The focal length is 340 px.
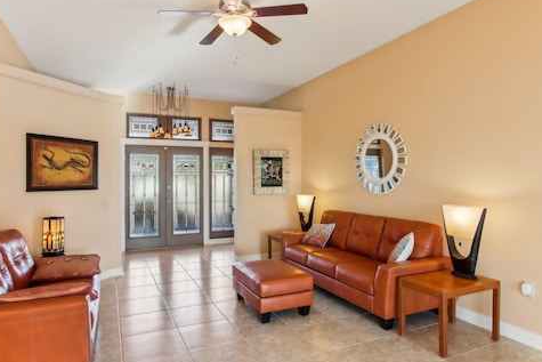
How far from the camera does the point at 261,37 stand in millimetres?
3358

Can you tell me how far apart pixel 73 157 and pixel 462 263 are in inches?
192

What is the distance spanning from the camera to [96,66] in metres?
5.21

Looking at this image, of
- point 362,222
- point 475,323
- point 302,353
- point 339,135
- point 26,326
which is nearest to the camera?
point 26,326

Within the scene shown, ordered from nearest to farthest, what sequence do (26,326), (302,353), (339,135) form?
(26,326), (302,353), (339,135)

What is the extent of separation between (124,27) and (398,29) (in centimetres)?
324

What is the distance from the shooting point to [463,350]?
9.82 ft

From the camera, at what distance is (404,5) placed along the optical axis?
137 inches

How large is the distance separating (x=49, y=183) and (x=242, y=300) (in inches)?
115

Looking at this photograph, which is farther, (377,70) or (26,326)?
(377,70)

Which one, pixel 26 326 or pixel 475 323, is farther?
pixel 475 323

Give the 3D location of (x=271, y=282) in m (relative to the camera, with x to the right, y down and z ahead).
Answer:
(0.00, 1.06, 3.55)

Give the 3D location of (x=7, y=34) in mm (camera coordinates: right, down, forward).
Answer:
(-3061, -1699, 3831)

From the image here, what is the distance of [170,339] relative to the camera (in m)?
3.17

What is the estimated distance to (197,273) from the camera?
17.7ft

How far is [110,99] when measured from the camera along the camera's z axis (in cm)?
510

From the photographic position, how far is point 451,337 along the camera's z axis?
127 inches

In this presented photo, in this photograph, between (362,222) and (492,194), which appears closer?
(492,194)

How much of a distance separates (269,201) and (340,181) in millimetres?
1517

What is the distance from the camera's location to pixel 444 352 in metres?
2.87

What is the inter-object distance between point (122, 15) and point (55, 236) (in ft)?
9.06

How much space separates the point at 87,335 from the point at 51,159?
283 cm

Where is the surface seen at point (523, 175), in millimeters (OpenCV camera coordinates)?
(2294, -55, 3116)
